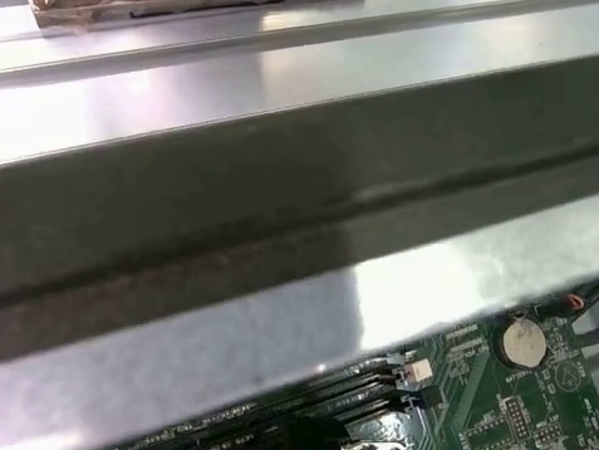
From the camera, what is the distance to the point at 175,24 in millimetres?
222

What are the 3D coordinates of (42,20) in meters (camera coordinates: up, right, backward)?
(0.085, -0.107, -0.205)

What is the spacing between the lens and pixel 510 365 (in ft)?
0.65

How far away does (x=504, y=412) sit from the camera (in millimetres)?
197

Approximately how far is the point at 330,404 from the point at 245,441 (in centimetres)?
3.3

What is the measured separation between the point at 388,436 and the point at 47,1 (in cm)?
22.0

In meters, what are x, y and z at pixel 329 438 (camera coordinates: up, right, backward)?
(-0.058, 0.008, -0.133)

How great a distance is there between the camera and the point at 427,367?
175mm

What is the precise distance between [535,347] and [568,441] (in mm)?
42

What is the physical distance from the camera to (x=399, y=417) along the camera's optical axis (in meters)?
0.18

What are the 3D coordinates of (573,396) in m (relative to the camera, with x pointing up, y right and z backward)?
(-0.071, 0.114, -0.207)

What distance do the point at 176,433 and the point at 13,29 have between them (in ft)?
0.58

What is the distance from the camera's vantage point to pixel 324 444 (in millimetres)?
129

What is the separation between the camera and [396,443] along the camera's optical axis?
18.2cm

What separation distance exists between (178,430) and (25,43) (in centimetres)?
16.7

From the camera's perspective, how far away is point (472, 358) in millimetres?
199

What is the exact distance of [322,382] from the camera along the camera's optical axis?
179 mm
